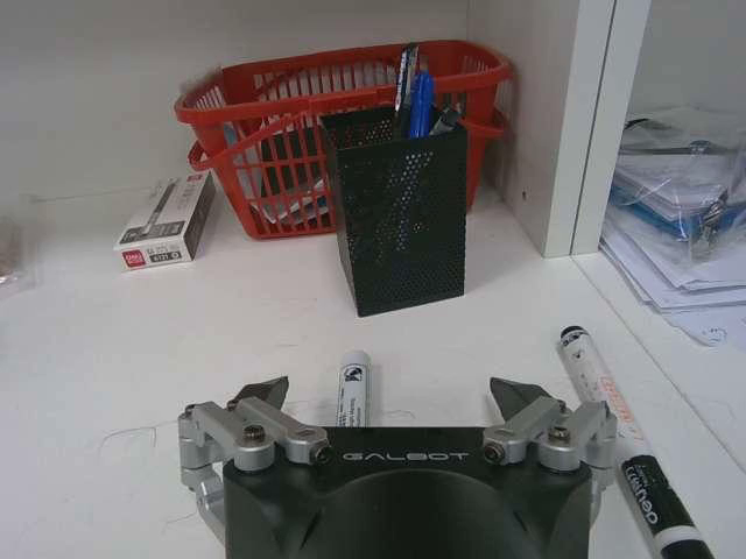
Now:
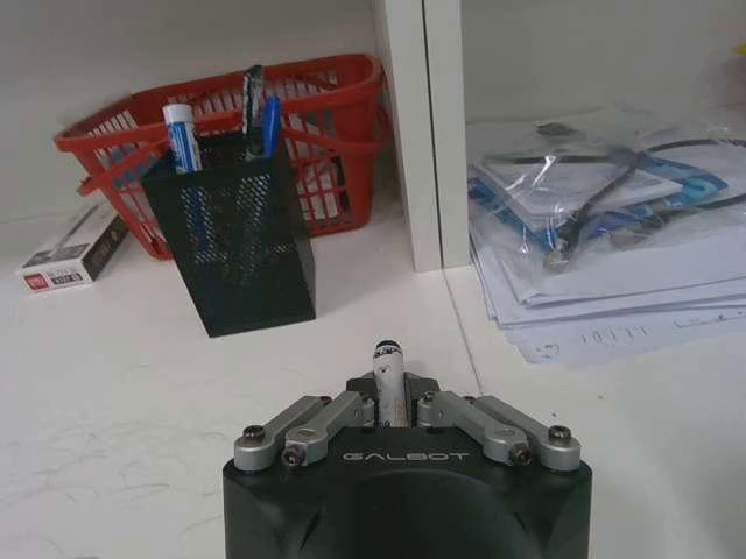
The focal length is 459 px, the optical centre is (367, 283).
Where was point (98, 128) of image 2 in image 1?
[199, 102]
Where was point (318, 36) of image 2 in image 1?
[412, 21]
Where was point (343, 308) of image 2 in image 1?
[482, 290]
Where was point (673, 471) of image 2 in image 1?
out of view
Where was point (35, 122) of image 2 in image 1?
[109, 95]
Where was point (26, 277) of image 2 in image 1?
[124, 254]
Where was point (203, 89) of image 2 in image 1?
[293, 67]
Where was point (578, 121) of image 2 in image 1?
[662, 118]
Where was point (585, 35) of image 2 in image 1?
[670, 33]
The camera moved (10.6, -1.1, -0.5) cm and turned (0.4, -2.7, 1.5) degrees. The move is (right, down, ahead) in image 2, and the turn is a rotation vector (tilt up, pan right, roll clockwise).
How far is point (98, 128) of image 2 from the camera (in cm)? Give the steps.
Same point in image 1: (199, 102)
Lens distortion: small
Corrected for the turn = (199, 102) rotated by (-0.4, 2.7, -1.5) degrees = (219, 113)
Shift in x = 219 - 98 = 121 px
Pixels from centre = 219 - 367 = -148 px
Depth = (focal length * move right - pixels from centre * move ahead) / shift = (459 * 10.6 - (-148) * (-0.5)) / 121 = (4865.4 - 74) / 121 = 4791.4 / 121 = 39.6 cm
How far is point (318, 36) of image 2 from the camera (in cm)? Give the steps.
Same point in image 1: (412, 21)
Lens distortion: small
Corrected for the turn = (412, 21) rotated by (-0.4, 2.7, -1.5) degrees = (427, 22)
Shift in x = 427 - 318 = 109 px
Pixels from centre = 427 - 367 = 60 px
Depth = (focal length * move right - pixels from centre * move ahead) / shift = (459 * 10.6 - 60 * (-0.5)) / 109 = (4865.4 - (-30)) / 109 = 4895.4 / 109 = 44.9 cm
